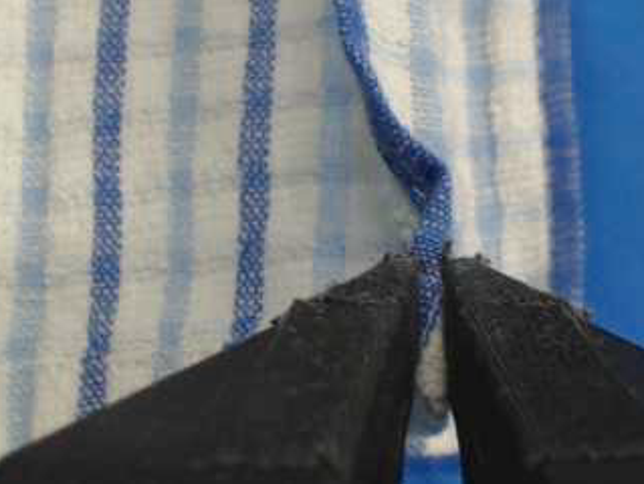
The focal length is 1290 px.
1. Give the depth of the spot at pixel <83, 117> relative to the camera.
9.0 in
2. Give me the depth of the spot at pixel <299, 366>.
4.1 in
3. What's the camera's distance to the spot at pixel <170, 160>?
8.8 in
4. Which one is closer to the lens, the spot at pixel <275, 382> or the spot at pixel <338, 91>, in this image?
The spot at pixel <275, 382>
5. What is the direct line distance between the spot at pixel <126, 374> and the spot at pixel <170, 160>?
1.5 in
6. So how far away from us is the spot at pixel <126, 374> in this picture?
8.6 in
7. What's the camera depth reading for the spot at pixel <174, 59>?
9.0 in
